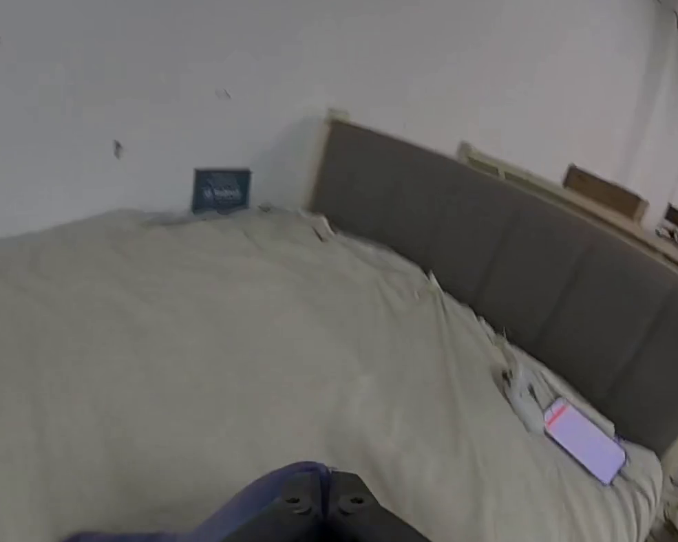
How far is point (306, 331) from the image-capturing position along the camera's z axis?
624 millimetres

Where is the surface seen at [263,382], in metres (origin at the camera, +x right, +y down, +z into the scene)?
(-0.102, 0.149, 0.504)

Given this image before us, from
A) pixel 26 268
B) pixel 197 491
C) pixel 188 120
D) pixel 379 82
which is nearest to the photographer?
pixel 197 491

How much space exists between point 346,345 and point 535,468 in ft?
1.142

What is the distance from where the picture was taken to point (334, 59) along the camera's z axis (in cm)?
114.4

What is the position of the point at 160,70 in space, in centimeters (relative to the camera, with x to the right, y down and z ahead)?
(-44.2, -51.8, 84.5)

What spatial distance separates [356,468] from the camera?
16.46 inches

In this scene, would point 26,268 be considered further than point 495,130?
No

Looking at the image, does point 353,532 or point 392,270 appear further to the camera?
point 392,270

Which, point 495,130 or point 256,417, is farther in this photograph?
point 495,130

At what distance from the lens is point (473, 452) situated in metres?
0.472

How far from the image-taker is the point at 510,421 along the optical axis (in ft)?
1.781

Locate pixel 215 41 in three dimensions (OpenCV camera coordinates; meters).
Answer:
(-0.318, -0.617, 0.896)

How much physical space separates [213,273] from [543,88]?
213.4 centimetres

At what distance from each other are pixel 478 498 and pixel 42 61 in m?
1.166

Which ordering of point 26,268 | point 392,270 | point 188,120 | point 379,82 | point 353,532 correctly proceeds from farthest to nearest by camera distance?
1. point 379,82
2. point 188,120
3. point 392,270
4. point 26,268
5. point 353,532

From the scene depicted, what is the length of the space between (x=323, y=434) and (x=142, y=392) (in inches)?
9.23

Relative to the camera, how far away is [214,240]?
868mm

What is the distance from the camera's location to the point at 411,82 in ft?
4.542

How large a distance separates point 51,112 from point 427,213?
0.909 meters

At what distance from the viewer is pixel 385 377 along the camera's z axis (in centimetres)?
56.7

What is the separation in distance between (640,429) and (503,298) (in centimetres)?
35.8

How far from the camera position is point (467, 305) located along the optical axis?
772 mm
